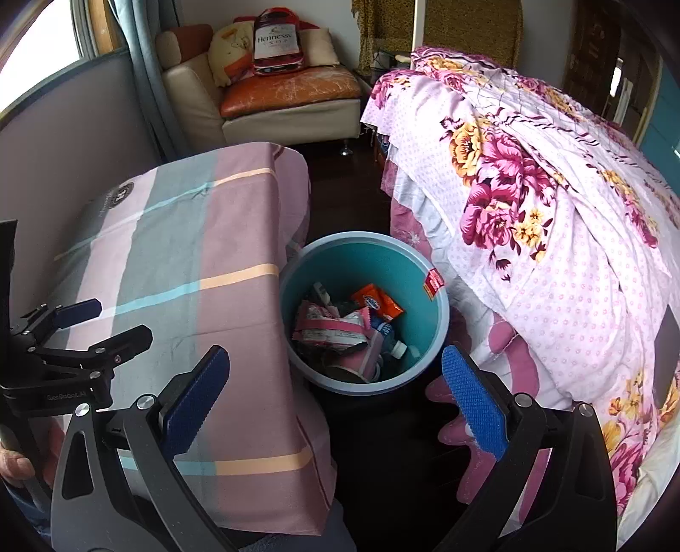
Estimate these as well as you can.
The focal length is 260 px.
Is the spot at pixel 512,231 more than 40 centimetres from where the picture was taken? no
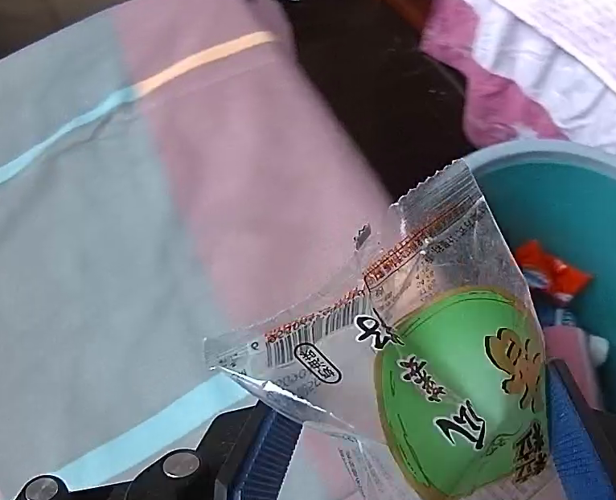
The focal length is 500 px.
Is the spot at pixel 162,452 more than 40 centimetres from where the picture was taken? no
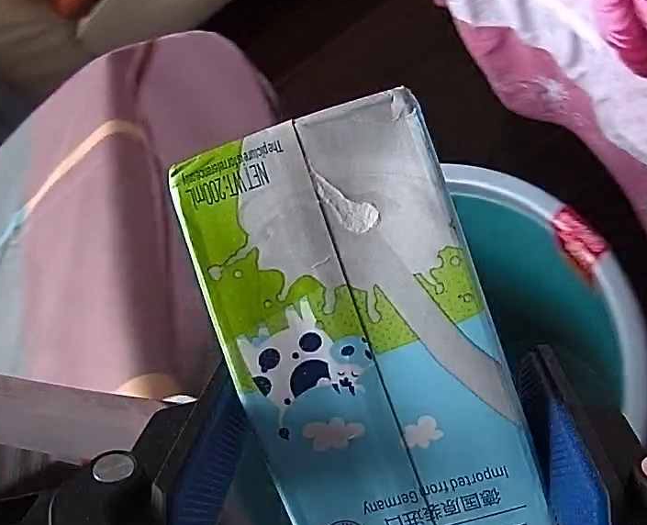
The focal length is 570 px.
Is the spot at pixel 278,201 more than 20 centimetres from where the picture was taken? no
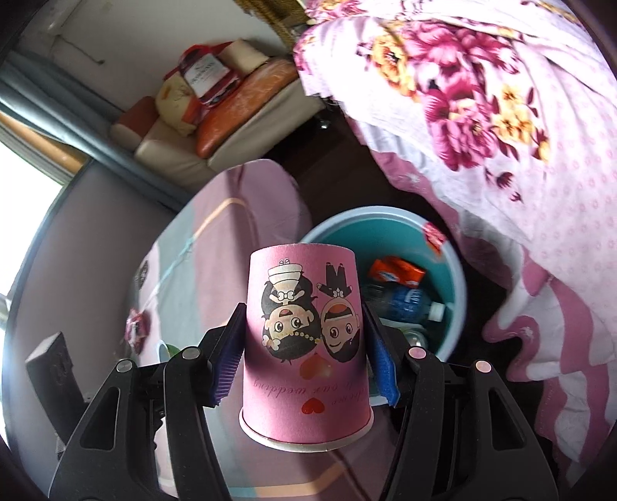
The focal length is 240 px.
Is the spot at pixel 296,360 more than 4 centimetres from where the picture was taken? yes
